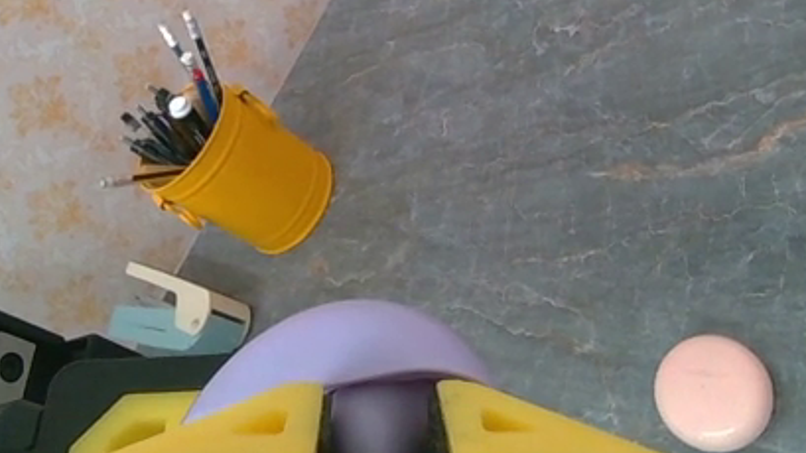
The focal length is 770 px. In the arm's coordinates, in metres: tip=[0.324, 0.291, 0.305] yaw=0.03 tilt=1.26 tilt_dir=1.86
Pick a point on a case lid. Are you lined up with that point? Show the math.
Case lid: at (339, 345)
Spot straight below the gripper: (389, 419)
Error right in the image ~ -0.004 m
Error up in the image ~ 0.008 m
Image right, in the arm's axes = (cos(yaw), sin(yaw)) = (cos(0.03), sin(0.03)) = (1.000, 0.030)
Image up, in the arm's axes = (-sin(yaw), cos(yaw)) = (-0.030, 1.000)
Move = error right * image right + error up * image up = -0.004 * (1.000, 0.030) + 0.008 * (-0.030, 1.000) = (-0.004, 0.008) m
Goal = tip + move = (0.324, 0.291) + (-0.004, 0.008) = (0.320, 0.299) m
Distance to move = sqrt((-0.004)**2 + 0.008**2) = 0.009 m
Lined up (within 0.02 m)? 0.009 < 0.02, so yes
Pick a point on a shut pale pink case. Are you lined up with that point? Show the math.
Shut pale pink case: at (716, 394)
Spot straight below the gripper: (389, 419)
Error right in the image ~ -0.034 m, after correcting for the viewing angle (in raw pixels, the point is right of the landing spot)
Error up in the image ~ 0.093 m
Image right, in the arm's axes = (cos(yaw), sin(yaw)) = (cos(0.03), sin(0.03)) = (1.000, 0.030)
Image up, in the arm's axes = (-sin(yaw), cos(yaw)) = (-0.030, 1.000)
Move = error right * image right + error up * image up = -0.034 * (1.000, 0.030) + 0.093 * (-0.030, 1.000) = (-0.037, 0.092) m
Goal = tip + move = (0.324, 0.291) + (-0.037, 0.092) = (0.287, 0.383) m
Distance to move = sqrt((-0.037)**2 + 0.092**2) = 0.099 m
Lined up (within 0.02 m)? 0.099 >= 0.02, so no
